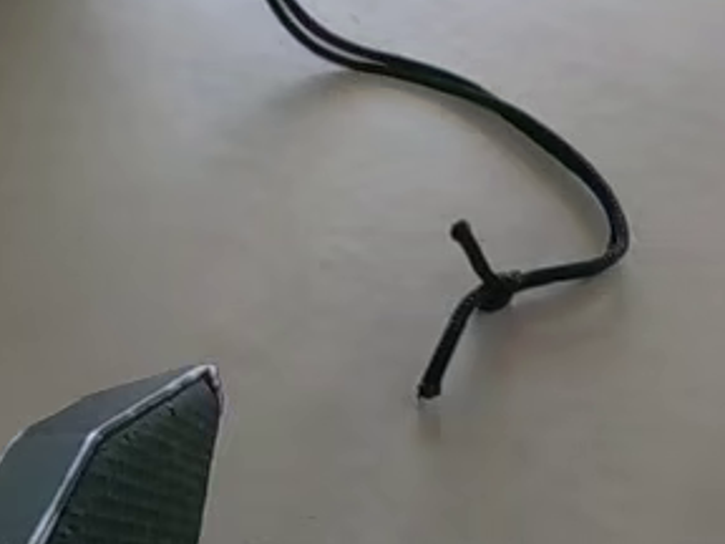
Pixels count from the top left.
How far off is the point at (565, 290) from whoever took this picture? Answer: 0.174 meters
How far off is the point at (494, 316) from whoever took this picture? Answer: 0.168 meters
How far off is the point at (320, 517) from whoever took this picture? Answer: 0.138 meters
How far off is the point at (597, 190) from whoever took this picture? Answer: 0.191 meters
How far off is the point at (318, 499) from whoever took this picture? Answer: 0.140 meters
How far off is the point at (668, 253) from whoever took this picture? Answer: 0.184 meters
